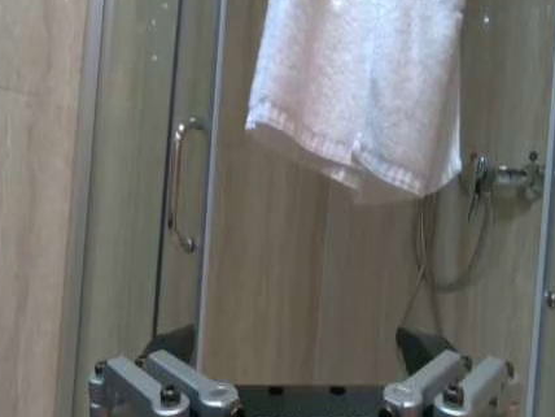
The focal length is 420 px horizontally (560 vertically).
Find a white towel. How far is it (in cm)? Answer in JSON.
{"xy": [355, 87], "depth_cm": 47.3}
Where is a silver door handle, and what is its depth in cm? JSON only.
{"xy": [554, 299], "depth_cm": 60.2}
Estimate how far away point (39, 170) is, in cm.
89.2
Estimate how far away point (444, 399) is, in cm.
13.6
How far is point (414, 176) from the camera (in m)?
0.45
